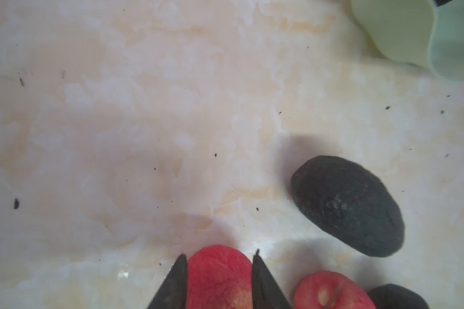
<question>Which horizontal direction in the frame leads the green fruit bowl seen at x=446, y=38 to the red fruit seen at x=333, y=304?</question>
<answer>left</answer>
<question>What vertical direction in the picture is the green fruit bowl seen at x=446, y=38 from the red fruit seen at x=333, y=304, up or down?</question>
<answer>up</answer>
<question>Seen from the camera, does the green fruit bowl seen at x=446, y=38 have to move closer or farther to get over to the red fruit seen at x=333, y=304?</question>
<answer>closer</answer>
